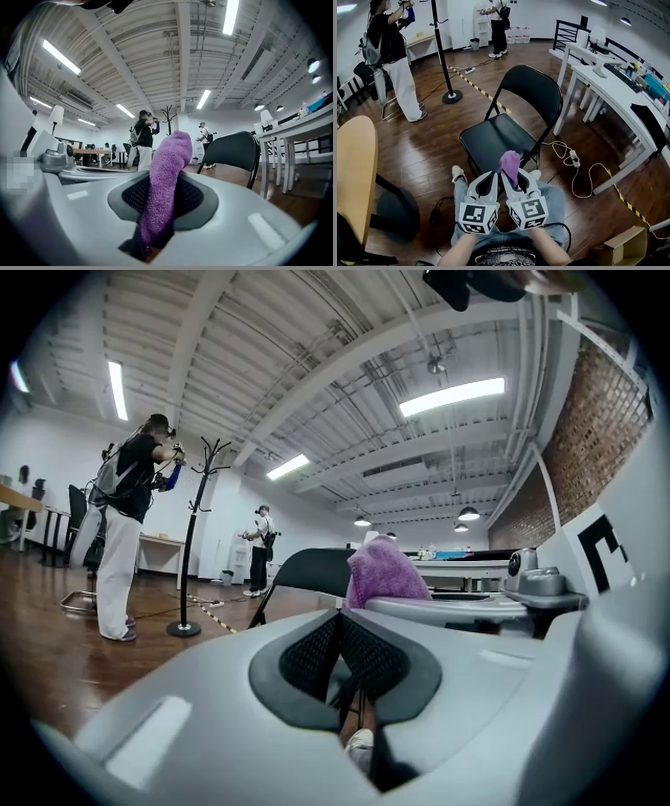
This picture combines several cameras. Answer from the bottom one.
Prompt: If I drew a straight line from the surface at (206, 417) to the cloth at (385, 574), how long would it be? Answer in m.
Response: Around 3.71m

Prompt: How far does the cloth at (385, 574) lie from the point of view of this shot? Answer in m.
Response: Around 0.12m

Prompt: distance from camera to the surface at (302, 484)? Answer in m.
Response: Around 4.36m

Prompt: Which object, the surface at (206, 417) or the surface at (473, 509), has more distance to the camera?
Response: The surface at (473, 509)

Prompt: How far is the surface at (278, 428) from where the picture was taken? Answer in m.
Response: Around 2.49m

